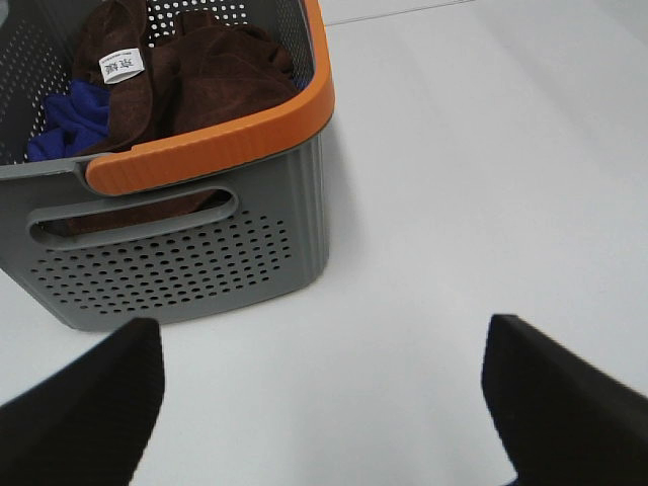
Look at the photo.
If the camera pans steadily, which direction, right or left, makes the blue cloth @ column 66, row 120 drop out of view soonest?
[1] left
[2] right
2
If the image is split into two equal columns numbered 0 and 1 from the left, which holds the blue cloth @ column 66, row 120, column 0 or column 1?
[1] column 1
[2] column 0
2
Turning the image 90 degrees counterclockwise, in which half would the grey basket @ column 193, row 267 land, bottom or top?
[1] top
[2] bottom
2
